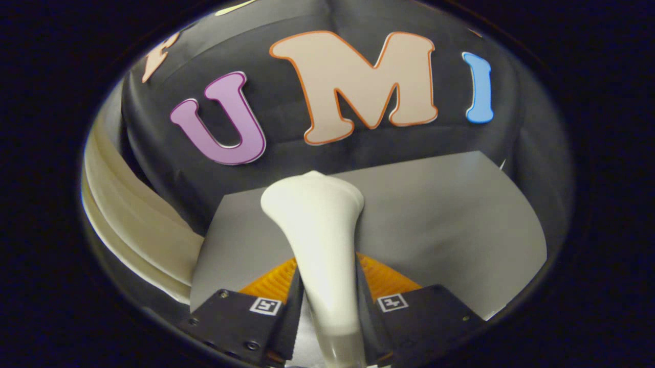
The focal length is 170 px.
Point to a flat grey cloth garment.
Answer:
[450, 230]

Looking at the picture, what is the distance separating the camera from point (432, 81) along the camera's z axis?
248 mm

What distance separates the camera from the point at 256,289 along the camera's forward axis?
0.075m

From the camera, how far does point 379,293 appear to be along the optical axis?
0.244 feet

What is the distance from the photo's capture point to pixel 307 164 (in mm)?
410

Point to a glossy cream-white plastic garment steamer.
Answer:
(320,230)

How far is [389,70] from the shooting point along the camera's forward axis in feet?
0.788

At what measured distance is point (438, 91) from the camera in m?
0.267
